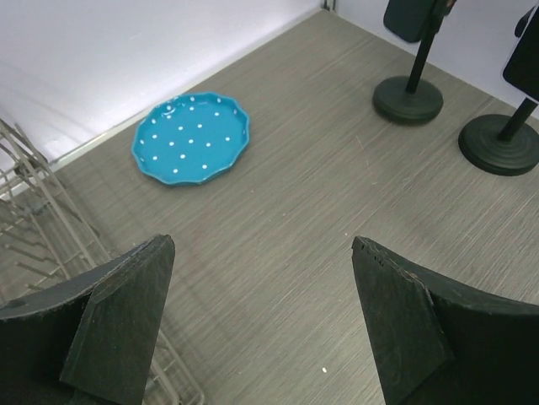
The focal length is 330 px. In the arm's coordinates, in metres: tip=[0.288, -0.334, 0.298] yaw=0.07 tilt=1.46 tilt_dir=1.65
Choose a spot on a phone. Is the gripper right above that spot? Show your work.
Phone: at (519, 73)
Going straight down, the gripper lands at: (286, 352)
Error right in the picture ≈ 0.297 m
Error up in the picture ≈ 0.282 m
Picture right, in the arm's axes = (cos(yaw), sin(yaw)) = (cos(0.07), sin(0.07)) = (0.998, 0.070)
Picture up, in the arm's axes = (-sin(yaw), cos(yaw)) = (-0.070, 0.998)
Move = error right × picture right + error up × picture up = 0.297 × (0.998, 0.070) + 0.282 × (-0.070, 0.998) = (0.277, 0.302) m
New position = tip + move = (0.288, -0.334) + (0.277, 0.302) = (0.565, -0.032) m
Distance to move = √(0.277² + 0.302²) = 0.410 m
Lined up (within 0.02 m)? 0.410 ≥ 0.02, so no
